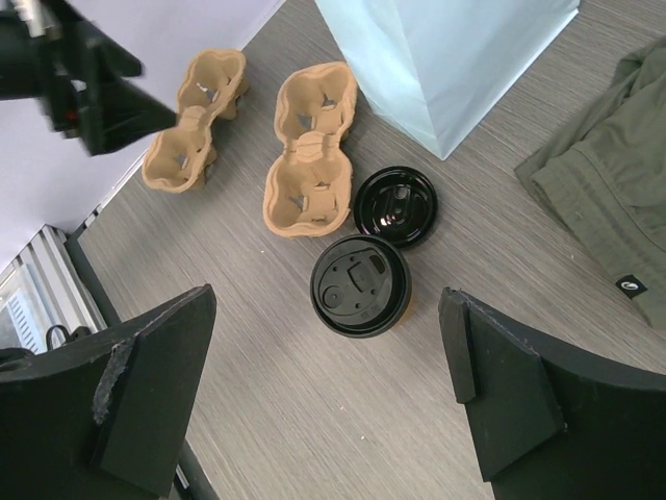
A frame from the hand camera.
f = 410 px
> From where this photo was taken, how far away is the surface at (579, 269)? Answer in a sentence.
In this image, the depth of the surface at (579, 269) is roughly 14.5 inches.
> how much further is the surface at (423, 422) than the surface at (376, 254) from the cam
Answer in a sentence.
The depth of the surface at (423, 422) minus the depth of the surface at (376, 254) comes out to 2.0 inches.
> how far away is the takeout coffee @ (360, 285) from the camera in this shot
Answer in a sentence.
The distance from the camera to the takeout coffee @ (360, 285) is 13.2 inches.
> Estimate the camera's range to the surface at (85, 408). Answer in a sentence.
The depth at the surface at (85, 408) is 2.9 inches.
